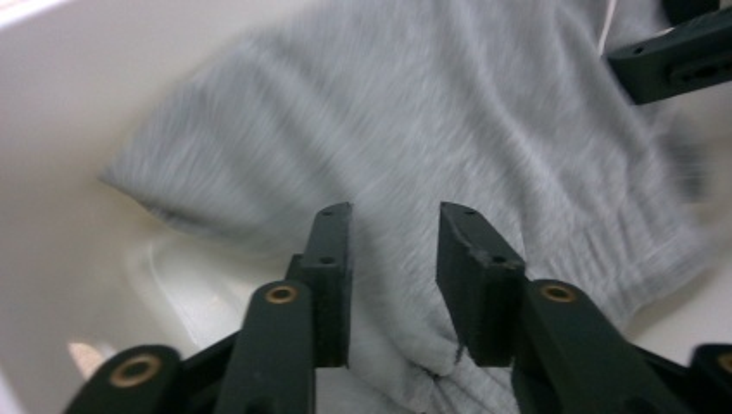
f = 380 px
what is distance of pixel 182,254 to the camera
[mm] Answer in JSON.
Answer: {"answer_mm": 166}
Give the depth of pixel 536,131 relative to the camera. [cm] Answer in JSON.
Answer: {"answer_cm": 18.8}
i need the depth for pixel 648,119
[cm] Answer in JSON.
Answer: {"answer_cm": 19.9}
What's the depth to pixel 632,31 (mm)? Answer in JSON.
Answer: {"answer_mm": 168}
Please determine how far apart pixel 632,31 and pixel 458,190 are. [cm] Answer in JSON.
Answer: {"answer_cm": 10.6}
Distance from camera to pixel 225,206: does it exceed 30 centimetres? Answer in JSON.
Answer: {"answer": false}
